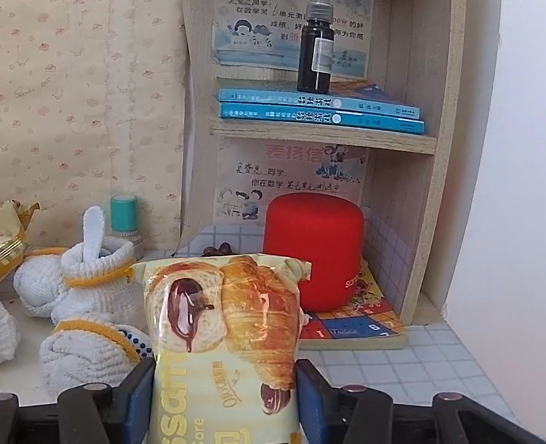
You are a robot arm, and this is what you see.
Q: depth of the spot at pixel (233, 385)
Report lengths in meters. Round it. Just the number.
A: 0.12
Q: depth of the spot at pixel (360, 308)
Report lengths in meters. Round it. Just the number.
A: 0.35
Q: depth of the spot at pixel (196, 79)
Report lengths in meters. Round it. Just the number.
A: 0.37
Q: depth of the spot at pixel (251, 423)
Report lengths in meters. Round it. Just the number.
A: 0.11
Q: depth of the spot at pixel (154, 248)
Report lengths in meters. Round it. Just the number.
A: 0.45
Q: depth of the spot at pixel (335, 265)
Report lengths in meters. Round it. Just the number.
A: 0.32
